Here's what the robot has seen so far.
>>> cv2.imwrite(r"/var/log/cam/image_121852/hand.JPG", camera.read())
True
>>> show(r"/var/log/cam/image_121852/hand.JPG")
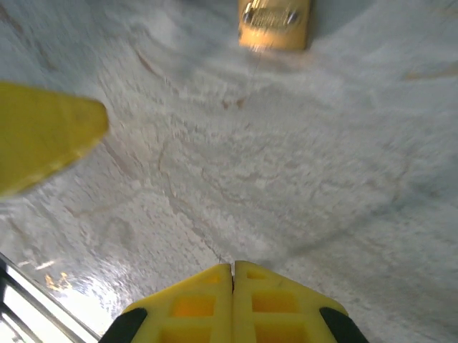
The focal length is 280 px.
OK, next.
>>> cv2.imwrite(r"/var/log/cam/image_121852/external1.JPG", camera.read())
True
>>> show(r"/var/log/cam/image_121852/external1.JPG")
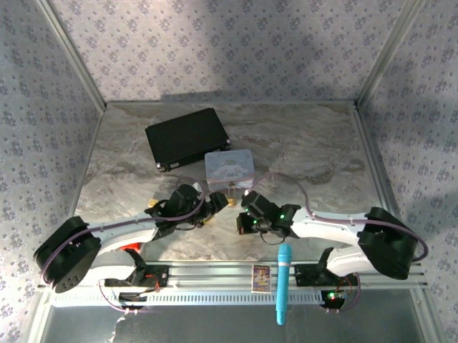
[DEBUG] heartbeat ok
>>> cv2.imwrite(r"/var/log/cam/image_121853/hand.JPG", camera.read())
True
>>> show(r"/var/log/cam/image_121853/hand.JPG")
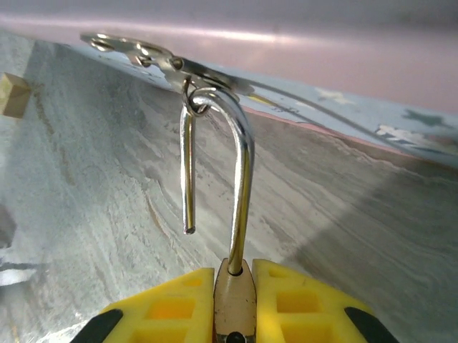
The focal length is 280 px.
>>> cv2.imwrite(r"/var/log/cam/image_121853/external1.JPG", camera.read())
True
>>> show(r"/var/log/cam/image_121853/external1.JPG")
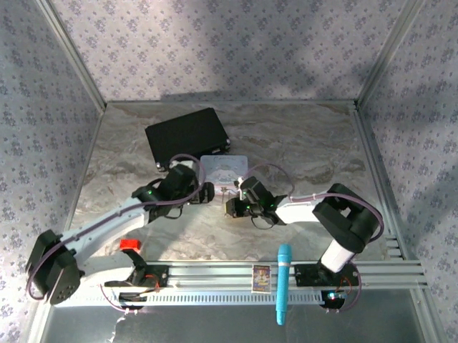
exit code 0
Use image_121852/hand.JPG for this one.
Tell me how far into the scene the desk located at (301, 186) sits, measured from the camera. Close to 11.9 centimetres.
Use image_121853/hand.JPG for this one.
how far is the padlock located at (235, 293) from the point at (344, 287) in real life I'd say 3.6 centimetres.
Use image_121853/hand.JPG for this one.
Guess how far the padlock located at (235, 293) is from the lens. Depth: 7.4 centimetres.
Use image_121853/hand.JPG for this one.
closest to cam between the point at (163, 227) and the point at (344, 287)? The point at (344, 287) is closest.
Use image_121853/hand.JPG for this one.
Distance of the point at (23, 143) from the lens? It's roughly 24.4 centimetres from the lens.
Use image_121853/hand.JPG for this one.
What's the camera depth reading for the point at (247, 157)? 6.5 centimetres from the camera.
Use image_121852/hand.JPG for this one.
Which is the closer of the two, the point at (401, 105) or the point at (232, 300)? The point at (232, 300) is in front.
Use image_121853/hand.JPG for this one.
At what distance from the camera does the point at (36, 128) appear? That's 23.1 centimetres.
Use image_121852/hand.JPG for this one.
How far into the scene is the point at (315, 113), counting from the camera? I'd estimate 11.4 centimetres.
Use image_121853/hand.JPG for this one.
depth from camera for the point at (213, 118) Close to 12.2 centimetres.
